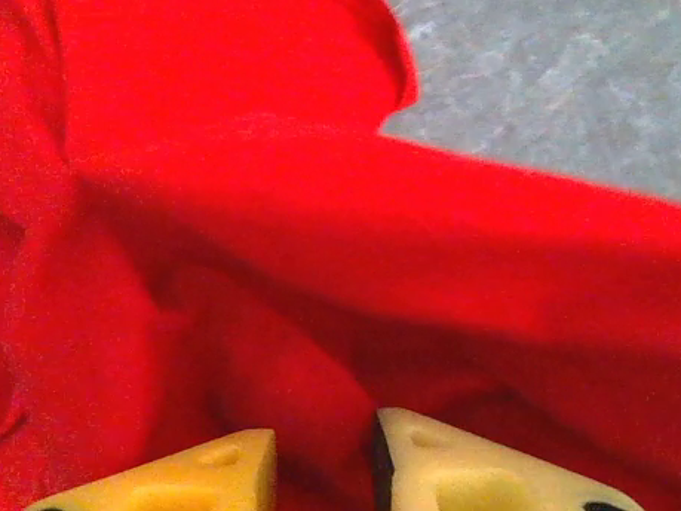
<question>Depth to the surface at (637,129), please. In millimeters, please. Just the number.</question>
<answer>516</answer>
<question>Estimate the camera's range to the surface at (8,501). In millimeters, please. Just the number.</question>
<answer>211</answer>
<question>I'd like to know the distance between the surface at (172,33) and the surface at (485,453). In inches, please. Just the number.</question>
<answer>10.5</answer>
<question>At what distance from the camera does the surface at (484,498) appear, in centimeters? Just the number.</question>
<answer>7.0</answer>
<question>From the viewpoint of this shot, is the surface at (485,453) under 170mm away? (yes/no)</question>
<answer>yes</answer>
